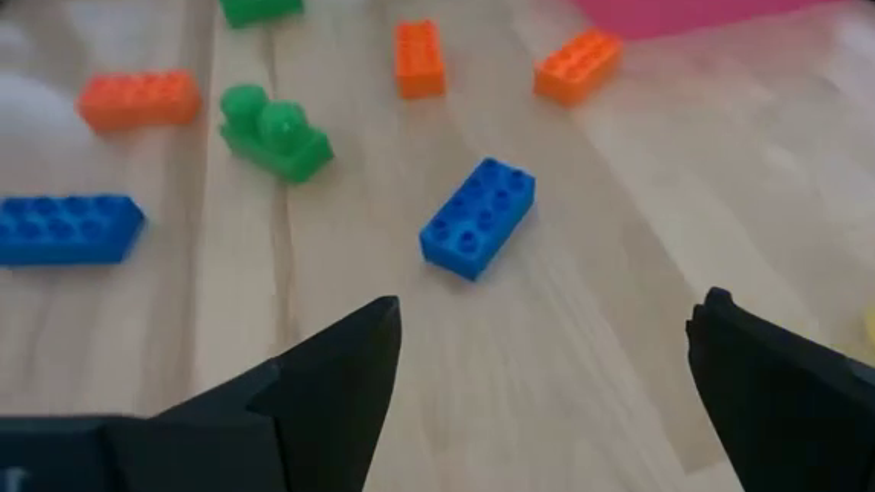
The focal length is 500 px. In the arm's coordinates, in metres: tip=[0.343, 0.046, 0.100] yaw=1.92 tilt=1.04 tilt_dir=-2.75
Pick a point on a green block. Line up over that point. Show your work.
Green block: at (269, 135)
Spot straight below the gripper: (539, 450)
Gap right in the picture: about -0.136 m
Gap up in the picture: about 0.153 m
Picture right, in the arm's axes = (cos(yaw), sin(yaw)) = (cos(1.92), sin(1.92)) = (-0.342, 0.940)
Picture up, in the arm's axes = (-sin(yaw), cos(yaw)) = (-0.940, -0.342)
Move = gap right * picture right + gap up * picture up = -0.136 * (-0.342, 0.940) + 0.153 * (-0.940, -0.342) = (-0.097, -0.180) m
New position = tip + move = (0.343, 0.046) + (-0.097, -0.180) = (0.246, -0.134) m
Distance to move = sqrt((-0.097)^2 + (-0.180)^2) = 0.204 m
Lined up already (within 0.02 m)? 0.204 >= 0.02, so no
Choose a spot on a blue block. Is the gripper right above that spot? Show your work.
Blue block: at (466, 233)
Spot straight below the gripper: (539, 450)
Gap right in the picture: about -0.029 m
Gap up in the picture: about 0.093 m
Picture right, in the arm's axes = (cos(yaw), sin(yaw)) = (cos(1.92), sin(1.92)) = (-0.342, 0.940)
Picture up, in the arm's axes = (-sin(yaw), cos(yaw)) = (-0.940, -0.342)
Move = gap right * picture right + gap up * picture up = -0.029 * (-0.342, 0.940) + 0.093 * (-0.940, -0.342) = (-0.078, -0.059) m
New position = tip + move = (0.343, 0.046) + (-0.078, -0.059) = (0.265, -0.013) m
Distance to move = sqrt((-0.078)^2 + (-0.059)^2) = 0.098 m
Lined up (within 0.02 m)? 0.098 >= 0.02, so no
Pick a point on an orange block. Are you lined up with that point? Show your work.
Orange block: at (574, 69)
Spot straight below the gripper: (539, 450)
Gap right in the picture: about 0.037 m
Gap up in the picture: about 0.226 m
Picture right, in the arm's axes = (cos(yaw), sin(yaw)) = (cos(1.92), sin(1.92)) = (-0.342, 0.940)
Picture up, in the arm's axes = (-sin(yaw), cos(yaw)) = (-0.940, -0.342)
Move = gap right * picture right + gap up * picture up = 0.037 * (-0.342, 0.940) + 0.226 * (-0.940, -0.342) = (-0.225, -0.043) m
New position = tip + move = (0.343, 0.046) + (-0.225, -0.043) = (0.118, 0.003) m
Distance to move = sqrt((-0.225)^2 + (-0.043)^2) = 0.229 m
Lined up (within 0.02 m)? 0.229 >= 0.02, so no
